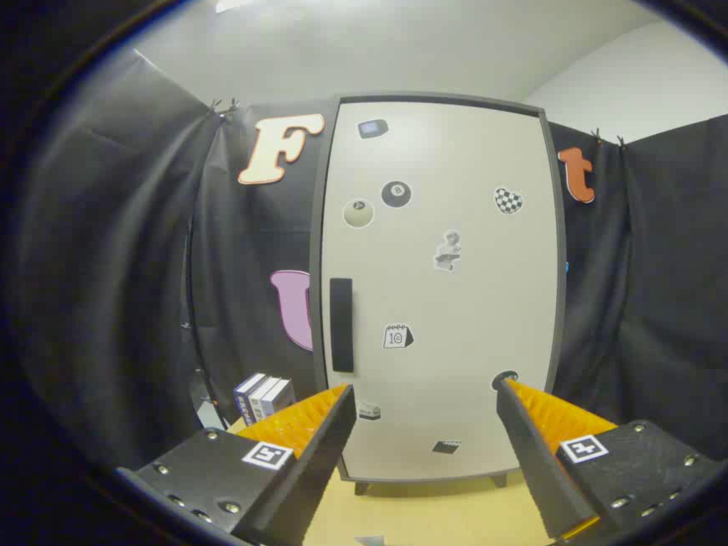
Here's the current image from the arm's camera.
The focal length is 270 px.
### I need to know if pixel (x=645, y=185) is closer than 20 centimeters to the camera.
no

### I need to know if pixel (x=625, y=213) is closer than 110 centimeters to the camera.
yes

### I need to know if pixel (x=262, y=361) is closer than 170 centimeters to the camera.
yes

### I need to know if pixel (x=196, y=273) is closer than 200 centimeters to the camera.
yes

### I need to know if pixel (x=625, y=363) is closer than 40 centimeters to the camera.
no

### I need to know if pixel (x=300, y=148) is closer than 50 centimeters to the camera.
no

